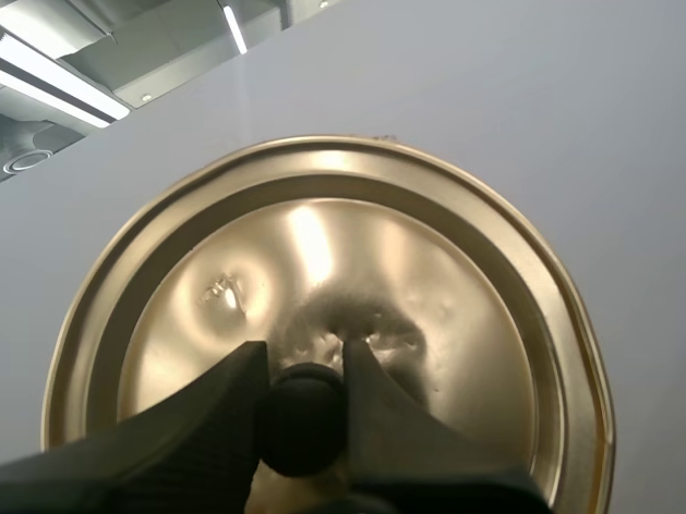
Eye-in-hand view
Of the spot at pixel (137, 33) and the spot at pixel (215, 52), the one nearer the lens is the spot at pixel (137, 33).
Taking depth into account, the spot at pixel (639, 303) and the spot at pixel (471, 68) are 28cm apart.
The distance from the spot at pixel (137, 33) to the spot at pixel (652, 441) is 328cm.
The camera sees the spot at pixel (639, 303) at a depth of 41cm.
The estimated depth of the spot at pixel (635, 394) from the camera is 42cm.
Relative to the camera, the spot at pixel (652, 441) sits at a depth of 43cm.
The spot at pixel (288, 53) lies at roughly 36cm from the camera.
